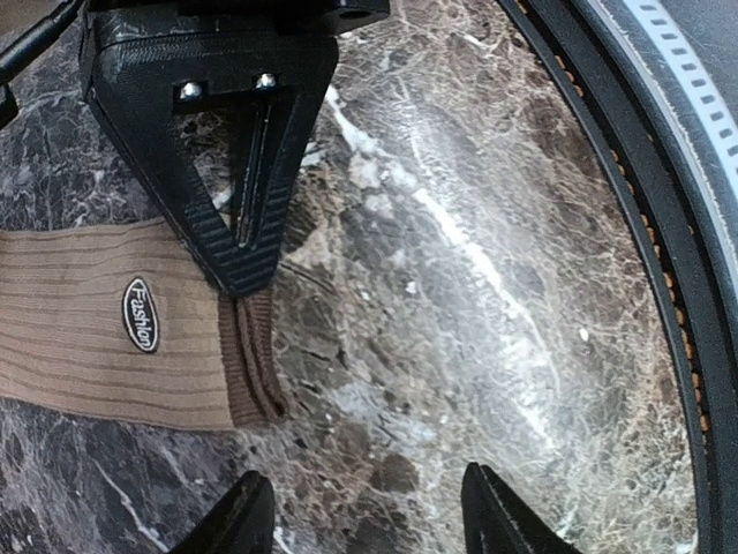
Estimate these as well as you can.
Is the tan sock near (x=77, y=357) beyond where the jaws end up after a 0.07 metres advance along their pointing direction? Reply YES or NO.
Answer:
NO
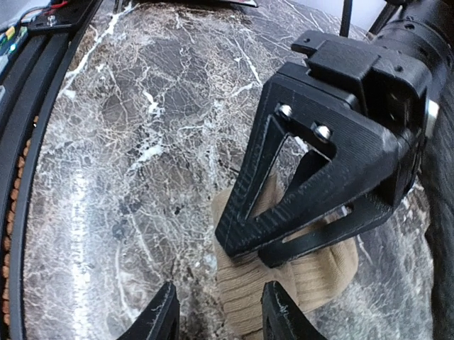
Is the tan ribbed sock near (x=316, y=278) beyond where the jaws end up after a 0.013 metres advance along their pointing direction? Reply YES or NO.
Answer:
YES
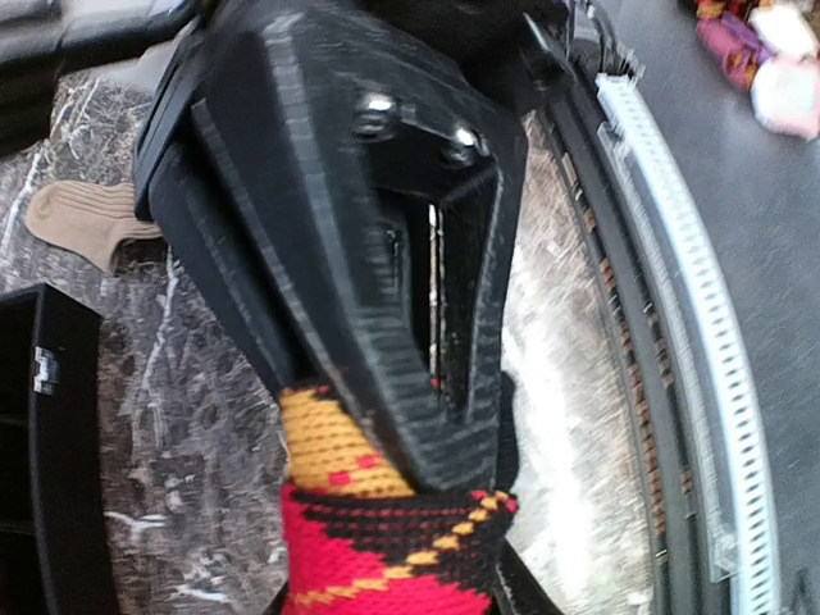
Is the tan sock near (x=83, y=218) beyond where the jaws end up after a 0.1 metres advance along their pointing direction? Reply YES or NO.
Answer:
YES
